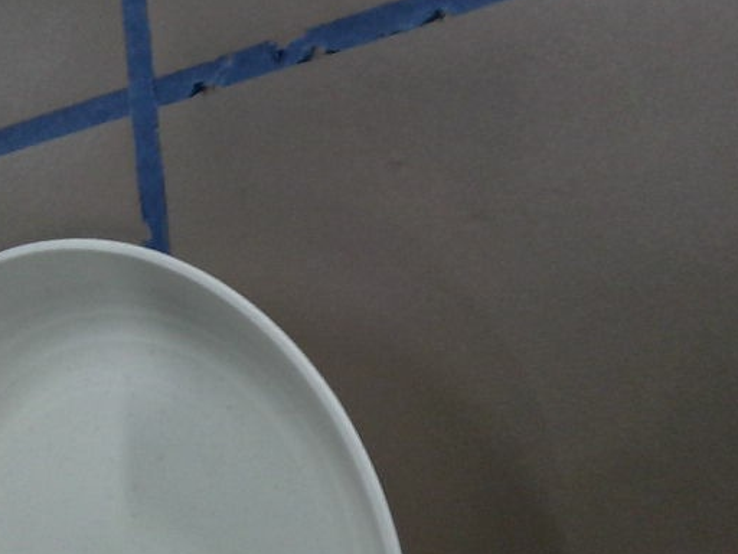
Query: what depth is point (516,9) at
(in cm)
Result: About 17.7 centimeters
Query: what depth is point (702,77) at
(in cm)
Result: About 16.2 centimeters
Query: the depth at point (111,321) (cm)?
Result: About 19.8 centimeters
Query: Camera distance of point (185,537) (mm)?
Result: About 188 millimeters
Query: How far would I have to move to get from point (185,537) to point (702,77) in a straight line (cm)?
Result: About 18.2 centimeters
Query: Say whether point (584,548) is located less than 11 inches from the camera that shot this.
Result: Yes
